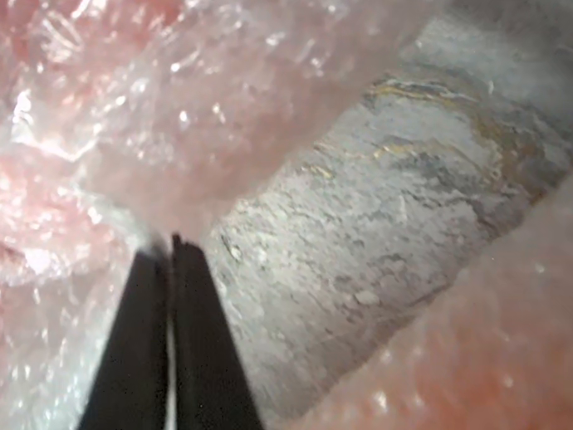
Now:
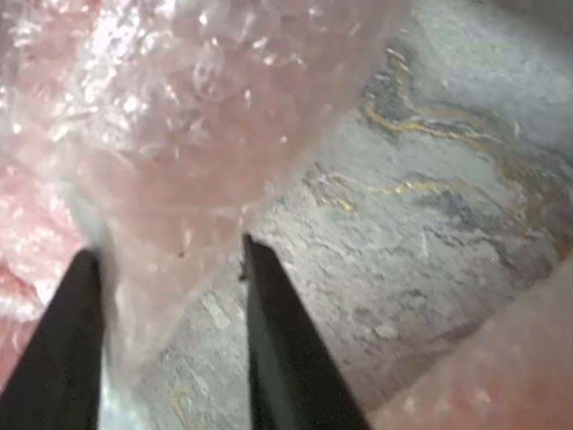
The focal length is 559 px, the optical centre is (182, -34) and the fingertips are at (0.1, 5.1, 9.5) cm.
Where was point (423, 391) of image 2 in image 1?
[399, 343]
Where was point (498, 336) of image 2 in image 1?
[472, 283]
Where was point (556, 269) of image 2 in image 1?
[527, 215]
